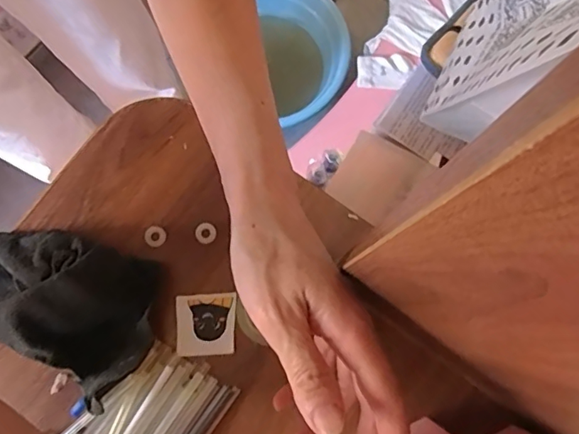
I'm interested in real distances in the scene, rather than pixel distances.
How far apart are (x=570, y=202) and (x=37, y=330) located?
0.329 m

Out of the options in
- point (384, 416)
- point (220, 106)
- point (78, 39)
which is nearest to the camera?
point (384, 416)

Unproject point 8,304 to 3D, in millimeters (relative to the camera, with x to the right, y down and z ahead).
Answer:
(-182, 57, 321)

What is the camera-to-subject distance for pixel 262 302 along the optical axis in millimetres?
233

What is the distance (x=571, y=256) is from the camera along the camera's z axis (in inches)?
2.98

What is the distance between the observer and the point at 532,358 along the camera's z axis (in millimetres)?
250

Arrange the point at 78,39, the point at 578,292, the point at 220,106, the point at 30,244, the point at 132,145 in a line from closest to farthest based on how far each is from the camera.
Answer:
the point at 578,292
the point at 220,106
the point at 30,244
the point at 132,145
the point at 78,39

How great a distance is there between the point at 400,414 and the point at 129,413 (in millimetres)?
178

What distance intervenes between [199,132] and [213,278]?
0.109 meters

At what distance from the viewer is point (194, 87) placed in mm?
303

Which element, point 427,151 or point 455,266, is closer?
point 455,266

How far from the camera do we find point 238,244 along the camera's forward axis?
24.3 cm

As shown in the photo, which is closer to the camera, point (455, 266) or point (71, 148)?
point (455, 266)

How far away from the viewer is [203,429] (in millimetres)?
326

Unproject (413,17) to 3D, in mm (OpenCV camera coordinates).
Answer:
(255, -411, 1022)

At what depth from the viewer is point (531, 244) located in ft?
0.265

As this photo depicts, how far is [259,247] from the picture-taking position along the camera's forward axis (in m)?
0.240

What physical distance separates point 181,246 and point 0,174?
1.070 m

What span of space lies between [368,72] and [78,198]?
765mm

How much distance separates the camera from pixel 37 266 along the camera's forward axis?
0.324 m

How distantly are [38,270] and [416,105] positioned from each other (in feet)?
1.828

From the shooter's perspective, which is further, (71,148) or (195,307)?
(71,148)

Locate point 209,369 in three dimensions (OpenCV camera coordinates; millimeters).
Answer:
(-54, 103, 334)
